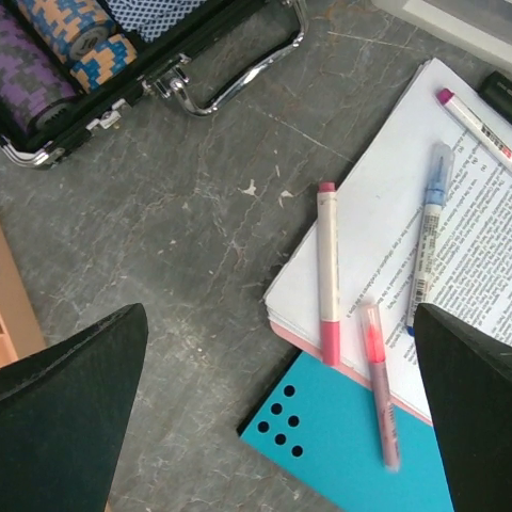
> If this photo were flipped upside down, would the blue-capped pen located at (443, 157) appear above the teal folder located at (310, 429)?
No.
> To move the view from the blue-capped pen located at (443, 157) over to the teal folder located at (310, 429), should the camera pan left or right?
Left.
> If you reflected this image in a mirror held along its side edge, would the reflection show the teal folder located at (310, 429) to the left or right of the blue-capped pen located at (443, 157)?
Right.
